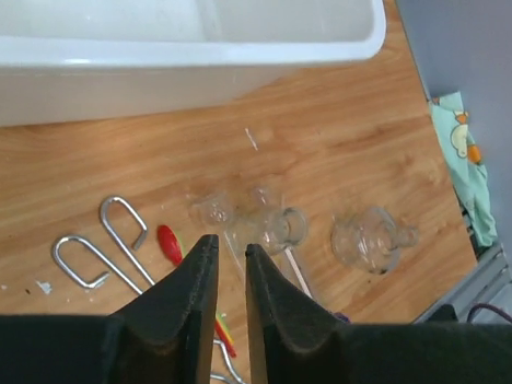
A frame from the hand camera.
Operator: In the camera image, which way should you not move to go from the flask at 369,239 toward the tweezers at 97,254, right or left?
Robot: Right.
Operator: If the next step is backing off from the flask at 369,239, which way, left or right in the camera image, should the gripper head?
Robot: Left.
